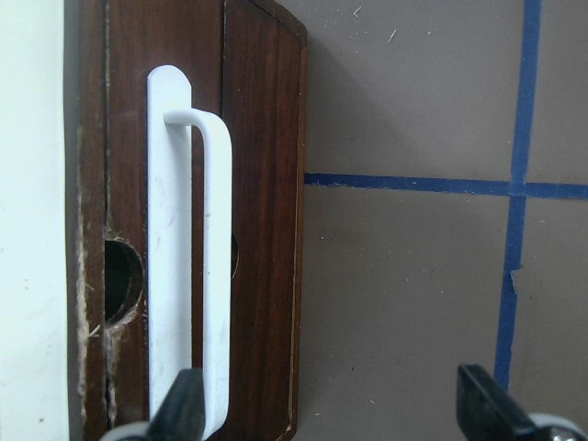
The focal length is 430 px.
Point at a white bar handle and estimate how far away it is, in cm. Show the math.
Location: (170, 115)
Edge pixels: (148, 252), (230, 252)
Size in pixels = 230 - 148 = 82 px
True size: about 3.9 cm
Depth = focal length * true size / size in pixels = 430 * 3.9 / 82 = 20.5 cm
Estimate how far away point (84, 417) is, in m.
0.18
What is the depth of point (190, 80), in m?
0.22
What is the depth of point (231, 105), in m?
0.26
